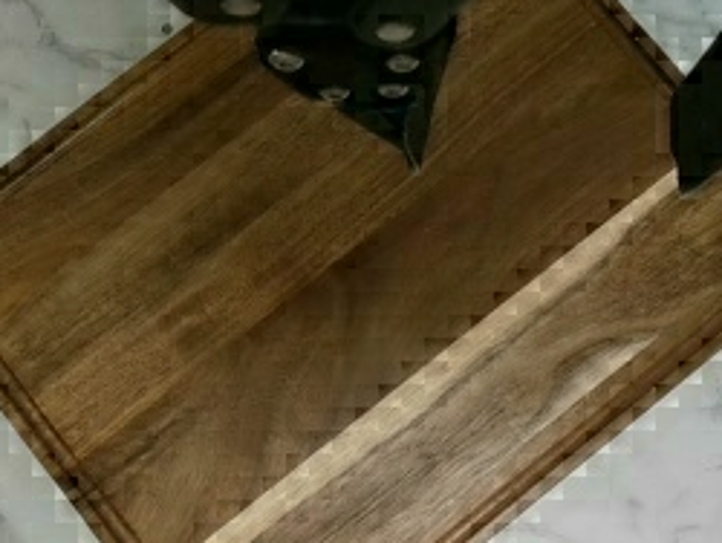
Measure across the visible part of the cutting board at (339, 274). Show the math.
Actual size ≈ 39.0 cm
Edge pixels: (71, 494), (639, 30)
Size in the image = √((639 - 71)² + (494 - 30)²) = 733 px
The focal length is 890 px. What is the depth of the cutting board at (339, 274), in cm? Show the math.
Distance from the camera = focal length × actual size / size in the image = 890 × 39.0 / 733 = 47.4 cm
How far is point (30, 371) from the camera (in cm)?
46.5
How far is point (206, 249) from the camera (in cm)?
47.3
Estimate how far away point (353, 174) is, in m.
0.477
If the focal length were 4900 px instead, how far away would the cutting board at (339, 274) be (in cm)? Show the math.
Distance from the camera = focal length × actual size / size in the image = 4900 × 39.0 / 733 = 260.7 cm
